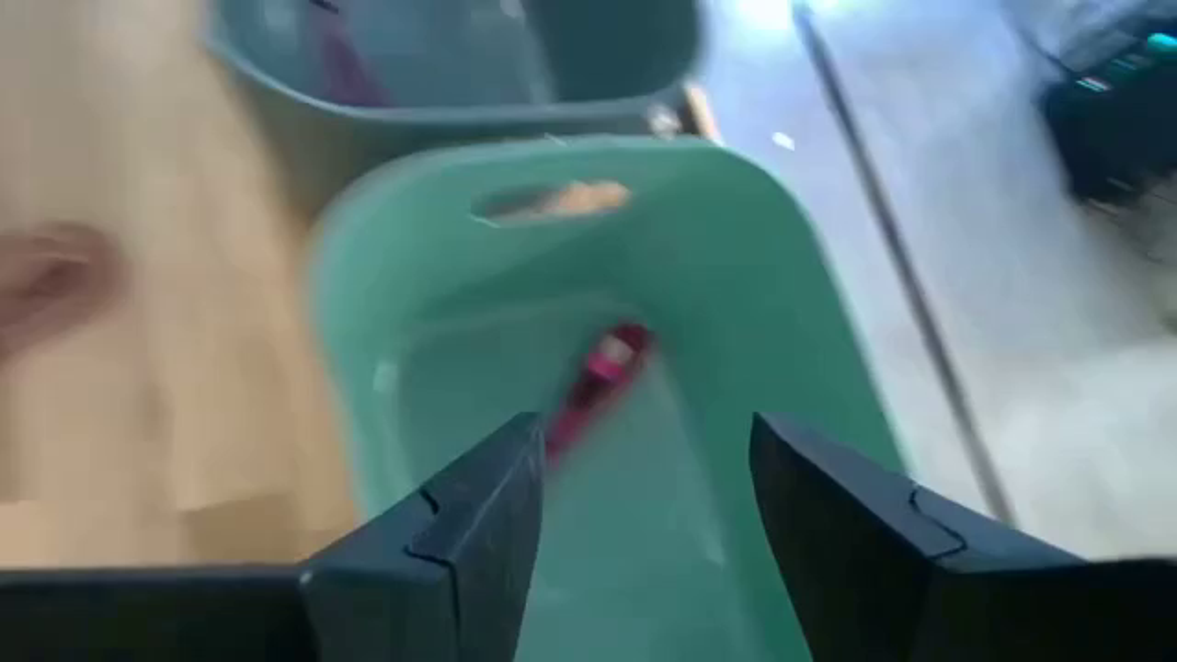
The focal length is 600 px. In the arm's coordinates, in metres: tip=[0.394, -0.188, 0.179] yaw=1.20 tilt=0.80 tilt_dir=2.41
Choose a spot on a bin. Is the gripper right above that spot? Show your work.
Bin: pixel (471, 296)
Going straight down, the gripper lands at: (490, 510)
Gap right in the picture: about -0.019 m
Gap up in the picture: about 0.090 m
Picture right, in the arm's axes = (cos(yaw), sin(yaw)) = (cos(1.20), sin(1.20)) = (0.362, 0.932)
Picture up, in the arm's axes = (-sin(yaw), cos(yaw)) = (-0.932, 0.362)
Move = gap right * picture right + gap up * picture up = -0.019 * (0.362, 0.932) + 0.090 * (-0.932, 0.362) = (-0.091, 0.015) m
New position = tip + move = (0.394, -0.188) + (-0.091, 0.015) = (0.303, -0.173) m
Length of the move = sqrt((-0.091)^2 + 0.015^2) = 0.092 m
Lined up (within 0.02 m)? 0.092 >= 0.02, so no
